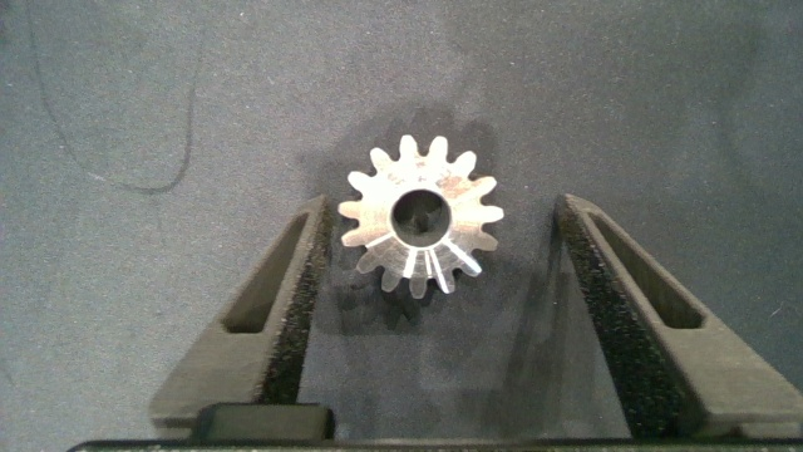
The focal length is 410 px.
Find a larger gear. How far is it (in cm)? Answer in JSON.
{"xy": [419, 212], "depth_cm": 11.4}
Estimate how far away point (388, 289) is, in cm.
10.3
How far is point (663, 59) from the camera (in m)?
0.12
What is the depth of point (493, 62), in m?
0.12
